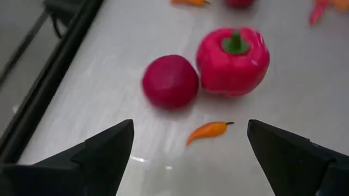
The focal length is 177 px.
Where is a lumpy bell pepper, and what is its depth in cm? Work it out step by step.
Pixel: (232, 53)
Opposite edges: (196, 63), (269, 61)
Size in pixels = √((269 − 196)² + (63 − 61)²) = 73 px
Physical size ≈ 7.3 cm
Depth = focal length × physical size / size in pixels = 177 × 7.3 / 73 = 17.7 cm
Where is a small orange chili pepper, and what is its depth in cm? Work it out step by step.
Pixel: (207, 131)
Opposite edges: (188, 137), (233, 122)
Size in pixels = √((233 − 188)² + (137 − 122)²) = 47 px
Physical size ≈ 5.9 cm
Depth = focal length × physical size / size in pixels = 177 × 5.9 / 47 = 22.2 cm
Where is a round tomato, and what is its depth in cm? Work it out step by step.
Pixel: (170, 82)
Opposite edges: (147, 98), (192, 67)
Size in pixels = √((192 − 147)² + (98 − 67)²) = 55 px
Physical size ≈ 5.9 cm
Depth = focal length × physical size / size in pixels = 177 × 5.9 / 55 = 19.0 cm
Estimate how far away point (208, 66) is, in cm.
18.1
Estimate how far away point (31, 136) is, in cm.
22.6
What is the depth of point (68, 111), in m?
0.235
